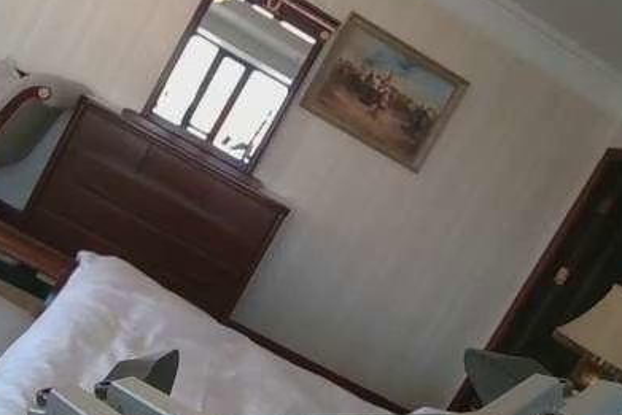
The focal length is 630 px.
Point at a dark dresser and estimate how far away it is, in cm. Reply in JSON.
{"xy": [124, 190], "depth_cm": 305.7}
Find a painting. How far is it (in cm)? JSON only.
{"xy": [376, 86], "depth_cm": 356.0}
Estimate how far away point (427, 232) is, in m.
3.72
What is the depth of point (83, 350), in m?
1.15
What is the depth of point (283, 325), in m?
3.72
